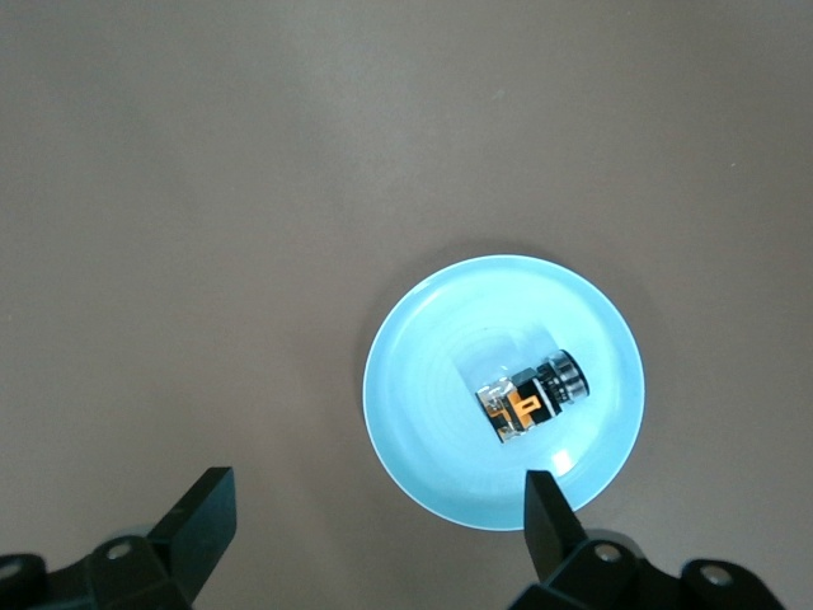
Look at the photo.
Prompt: At which pixel can you see the orange switch, and how far away, in centimeters?
Response: (534,395), 30.9 centimeters

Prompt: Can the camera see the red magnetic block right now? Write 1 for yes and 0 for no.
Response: 0

Prompt: Tell me how much farther the gripper must advance to line up with the blue plate at pixel (421,408). Report lengths in centimeters.
Response: 17.7

